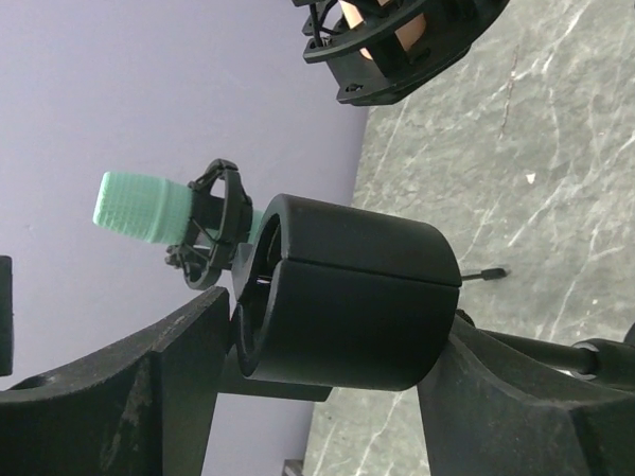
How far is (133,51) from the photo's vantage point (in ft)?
2.036

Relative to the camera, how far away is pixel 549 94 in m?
0.439

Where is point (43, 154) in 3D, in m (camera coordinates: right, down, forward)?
(-0.335, -0.103, 0.575)

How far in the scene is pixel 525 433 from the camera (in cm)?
5.8

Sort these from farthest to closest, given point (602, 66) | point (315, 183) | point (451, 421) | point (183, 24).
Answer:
point (315, 183)
point (183, 24)
point (602, 66)
point (451, 421)

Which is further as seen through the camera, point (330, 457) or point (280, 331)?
point (330, 457)

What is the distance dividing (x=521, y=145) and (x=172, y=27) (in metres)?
0.490

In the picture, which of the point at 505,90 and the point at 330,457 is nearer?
the point at 505,90

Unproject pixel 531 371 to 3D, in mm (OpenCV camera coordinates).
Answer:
(37, 23, 78)

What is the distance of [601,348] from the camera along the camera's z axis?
223 mm

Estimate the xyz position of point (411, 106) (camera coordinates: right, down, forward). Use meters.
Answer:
(0.132, -0.183, 0.634)

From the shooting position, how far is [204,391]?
123 millimetres

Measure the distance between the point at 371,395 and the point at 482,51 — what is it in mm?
445

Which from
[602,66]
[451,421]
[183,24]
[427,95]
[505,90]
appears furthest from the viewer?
[183,24]

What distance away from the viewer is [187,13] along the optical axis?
65.3cm

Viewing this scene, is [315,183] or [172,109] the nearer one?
[172,109]

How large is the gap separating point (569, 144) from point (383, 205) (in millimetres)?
280

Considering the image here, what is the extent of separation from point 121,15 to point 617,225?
62.8 cm

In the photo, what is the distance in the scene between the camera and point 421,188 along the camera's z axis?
581 millimetres

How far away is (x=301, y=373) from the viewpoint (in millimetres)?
108

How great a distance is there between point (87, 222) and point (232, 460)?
0.405m

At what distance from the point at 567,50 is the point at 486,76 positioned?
10.1 cm

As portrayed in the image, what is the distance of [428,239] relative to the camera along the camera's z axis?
115 mm
